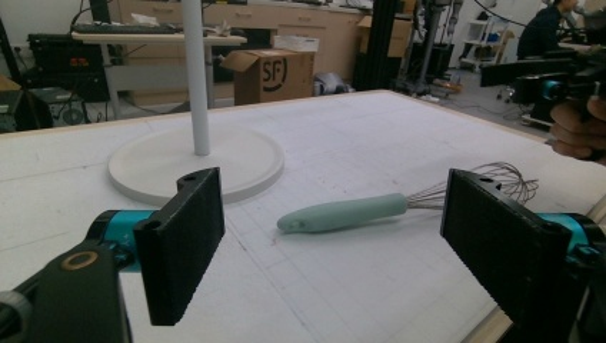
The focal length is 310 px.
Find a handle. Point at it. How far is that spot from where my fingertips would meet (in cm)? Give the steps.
Where the fingertips would meet: pixel (329, 192), depth ≈ 11.4 cm
Handle: pixel (329, 216), depth ≈ 29.0 cm
Ahead = object depth - fingertip depth = 29.0 - 11.4 = 17.6 cm
Right of the fingertips ≈ 1.5 cm
Down from the fingertips ≈ 3.4 cm
Straight-line distance = √(ahead² + right² + down²) = √(17.6² + 1.5² + 3.4²) = 18.0 cm
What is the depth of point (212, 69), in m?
2.02
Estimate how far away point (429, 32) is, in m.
3.38
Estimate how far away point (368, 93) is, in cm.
79.0
